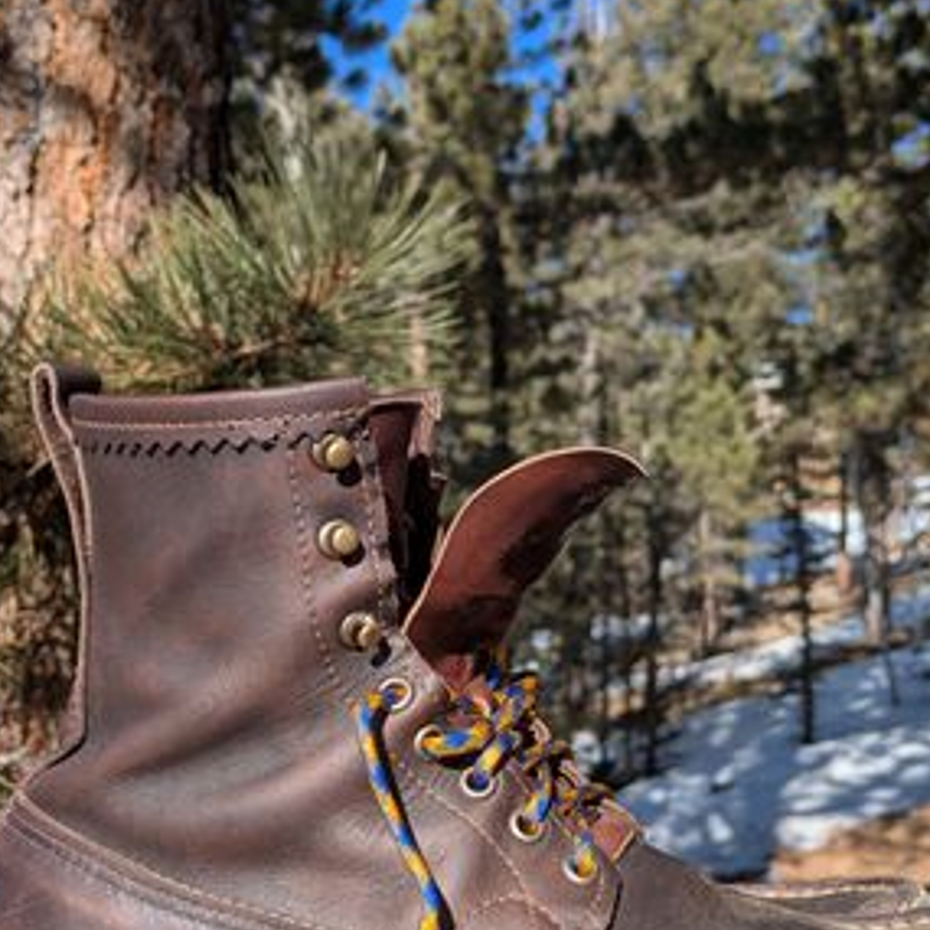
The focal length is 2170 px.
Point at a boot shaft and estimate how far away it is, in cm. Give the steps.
Pixel: (230, 631)
Opposite edges: (223, 892), (243, 396)
Size in the image = √((243 - 223)² + (892 - 396)²) = 496 px
Actual size ≈ 13.2 cm
Distance = focal length × actual size / size in the image = 2170 × 13.2 / 496 = 57.8 cm
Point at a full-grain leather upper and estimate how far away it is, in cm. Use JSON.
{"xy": [318, 902], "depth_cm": 56.7}
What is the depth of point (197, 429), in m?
0.579
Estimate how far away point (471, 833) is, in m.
0.563
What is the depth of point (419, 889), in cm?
55.9
